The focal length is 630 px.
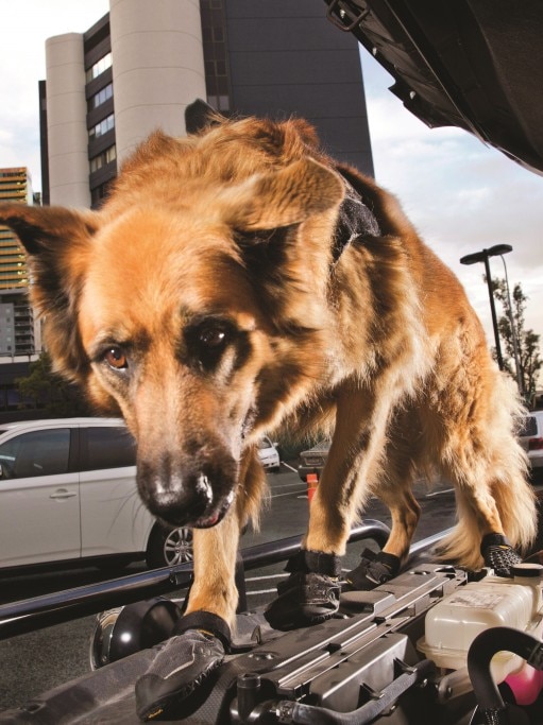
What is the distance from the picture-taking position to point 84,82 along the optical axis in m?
2.04

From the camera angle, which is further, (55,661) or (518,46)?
(55,661)

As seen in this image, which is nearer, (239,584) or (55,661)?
(239,584)

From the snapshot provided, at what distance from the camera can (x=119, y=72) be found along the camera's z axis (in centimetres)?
160

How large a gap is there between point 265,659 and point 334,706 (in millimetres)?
204

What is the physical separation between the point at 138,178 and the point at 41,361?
0.48m

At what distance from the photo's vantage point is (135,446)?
132 cm

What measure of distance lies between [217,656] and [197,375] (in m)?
0.64

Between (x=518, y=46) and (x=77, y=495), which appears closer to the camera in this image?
(x=518, y=46)

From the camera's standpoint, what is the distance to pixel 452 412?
2.20 meters

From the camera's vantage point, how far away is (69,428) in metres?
5.34

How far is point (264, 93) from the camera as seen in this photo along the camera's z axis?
2021 millimetres

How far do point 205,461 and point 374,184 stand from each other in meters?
1.21

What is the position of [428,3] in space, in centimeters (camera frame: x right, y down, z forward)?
(30, -69, 122)

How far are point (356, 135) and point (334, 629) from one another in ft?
5.11

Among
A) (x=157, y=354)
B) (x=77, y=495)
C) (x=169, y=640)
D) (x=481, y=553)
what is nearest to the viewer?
(x=157, y=354)

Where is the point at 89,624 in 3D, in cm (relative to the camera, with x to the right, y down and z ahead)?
(-140, 202, 489)

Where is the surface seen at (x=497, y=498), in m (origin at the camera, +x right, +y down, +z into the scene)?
(0.86, 0.52, 2.41)

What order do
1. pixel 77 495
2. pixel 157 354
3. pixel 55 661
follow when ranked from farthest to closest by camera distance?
pixel 77 495 → pixel 55 661 → pixel 157 354

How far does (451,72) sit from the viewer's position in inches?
55.3

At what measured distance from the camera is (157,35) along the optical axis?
5.28ft

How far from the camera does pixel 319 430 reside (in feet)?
6.48

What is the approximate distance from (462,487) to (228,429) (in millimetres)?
1360
